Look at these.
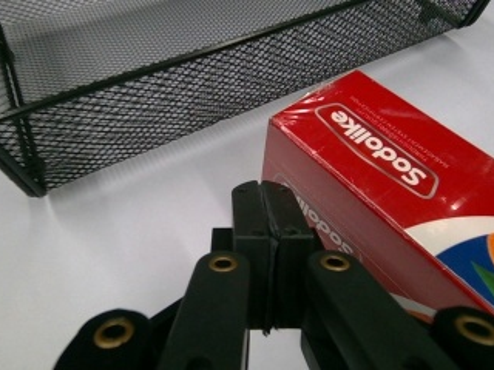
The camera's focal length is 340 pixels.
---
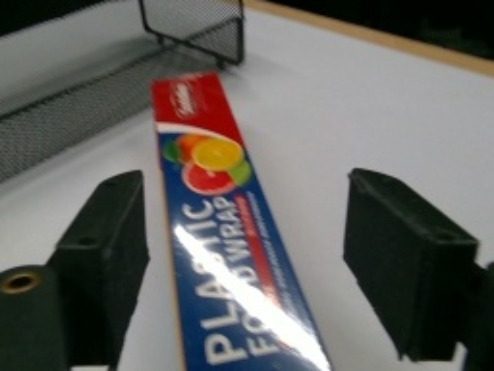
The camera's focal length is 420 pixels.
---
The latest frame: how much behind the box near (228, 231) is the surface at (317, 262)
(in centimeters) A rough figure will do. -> 5
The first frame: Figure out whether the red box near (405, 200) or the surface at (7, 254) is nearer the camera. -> red box near (405, 200)
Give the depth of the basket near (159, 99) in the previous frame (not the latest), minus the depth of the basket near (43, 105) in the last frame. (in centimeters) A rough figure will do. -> -14
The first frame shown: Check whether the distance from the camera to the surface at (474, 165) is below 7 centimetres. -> No.
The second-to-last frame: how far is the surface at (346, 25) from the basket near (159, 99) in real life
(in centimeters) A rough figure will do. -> 11
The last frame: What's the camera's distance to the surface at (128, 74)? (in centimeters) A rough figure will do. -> 33
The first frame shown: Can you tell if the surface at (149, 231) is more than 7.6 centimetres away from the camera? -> Yes.
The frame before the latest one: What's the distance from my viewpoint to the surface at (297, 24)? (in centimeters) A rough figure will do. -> 16
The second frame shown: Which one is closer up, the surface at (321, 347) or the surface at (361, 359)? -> surface at (321, 347)
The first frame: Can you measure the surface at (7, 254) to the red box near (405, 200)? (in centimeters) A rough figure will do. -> 17
